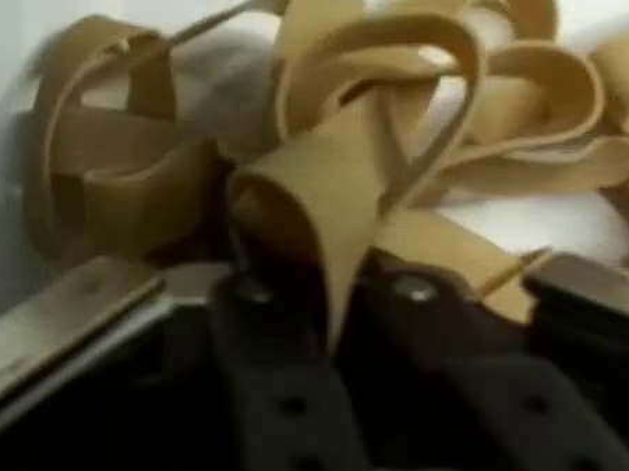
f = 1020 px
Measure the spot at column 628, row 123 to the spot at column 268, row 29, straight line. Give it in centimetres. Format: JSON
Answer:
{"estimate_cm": 6.9}
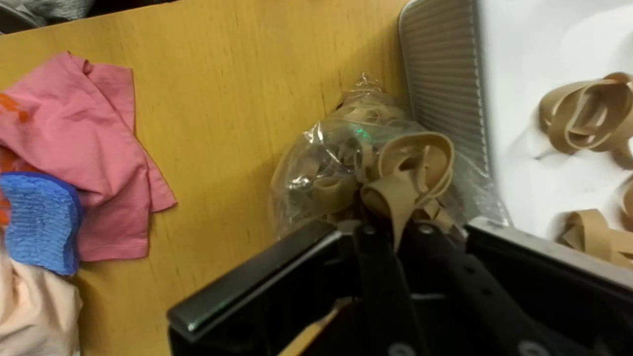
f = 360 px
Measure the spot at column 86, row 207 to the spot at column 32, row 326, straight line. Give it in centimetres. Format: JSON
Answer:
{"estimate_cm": 14.3}
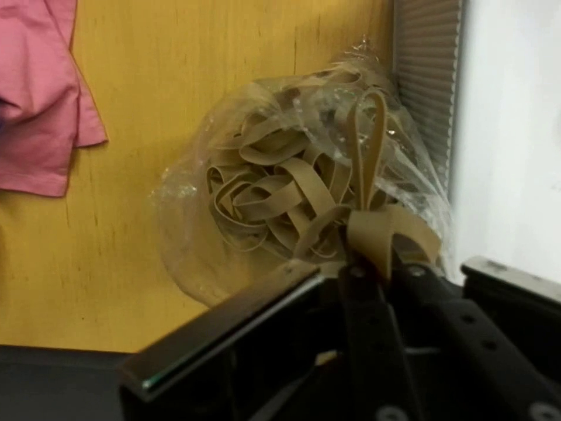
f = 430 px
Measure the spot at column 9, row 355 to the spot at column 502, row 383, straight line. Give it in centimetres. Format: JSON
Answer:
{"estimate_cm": 60.1}
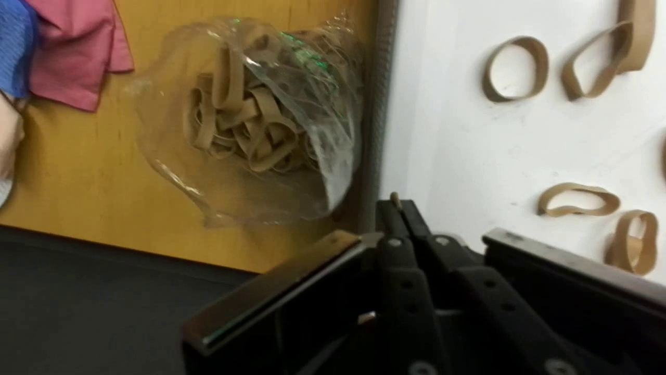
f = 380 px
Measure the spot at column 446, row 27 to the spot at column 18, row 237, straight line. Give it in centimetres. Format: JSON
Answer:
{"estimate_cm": 64.2}
